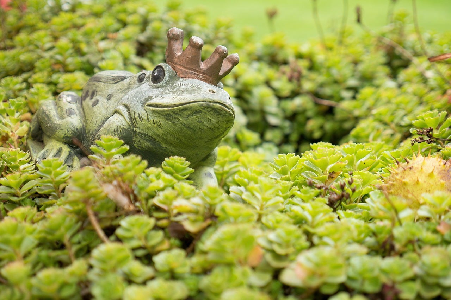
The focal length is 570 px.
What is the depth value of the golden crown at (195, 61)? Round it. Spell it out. Forty-seven centimetres
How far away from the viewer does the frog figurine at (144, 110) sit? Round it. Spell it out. Forty-six centimetres
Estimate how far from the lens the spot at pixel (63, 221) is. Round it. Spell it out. Thirty-seven centimetres
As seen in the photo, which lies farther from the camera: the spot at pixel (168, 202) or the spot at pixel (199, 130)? The spot at pixel (199, 130)
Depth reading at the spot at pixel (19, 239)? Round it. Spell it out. Thirty-five centimetres
